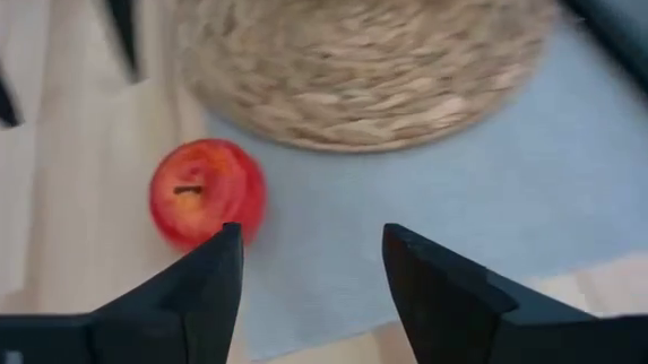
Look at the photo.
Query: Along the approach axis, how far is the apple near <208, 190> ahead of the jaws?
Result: 0.119 m forward.
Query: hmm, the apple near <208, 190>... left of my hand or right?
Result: Left, as far as I can tell.
